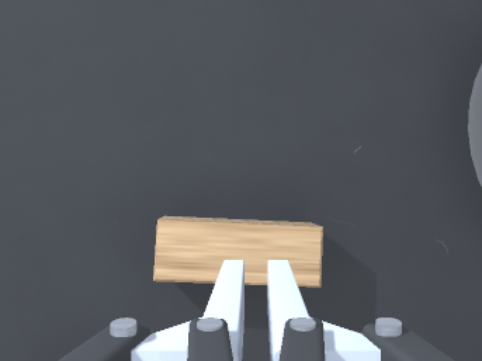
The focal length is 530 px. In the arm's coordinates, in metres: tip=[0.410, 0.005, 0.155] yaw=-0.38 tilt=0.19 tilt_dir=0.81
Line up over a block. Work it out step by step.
Block: pixel (249, 242)
Going straight down, the gripper lands at: (239, 243)
Gap right in the image: about 0.005 m
Gap up in the image: about 0.000 m
Image right, in the arm's axes = (cos(yaw), sin(yaw)) = (cos(-0.38), sin(-0.38)) = (0.929, -0.371)
Image up, in the arm's axes = (-sin(yaw), cos(yaw)) = (0.371, 0.929)
Move = gap right * image right + gap up * image up = 0.005 * (0.929, -0.371) + 0.000 * (0.371, 0.929) = (0.005, -0.002) m
New position = tip + move = (0.410, 0.005) + (0.005, -0.002) = (0.415, 0.003) m
Length of the move = sqrt(0.005^2 + (-0.002)^2) = 0.005 m
Lined up before the move (within 0.02 m)? 0.005 < 0.02, so yes
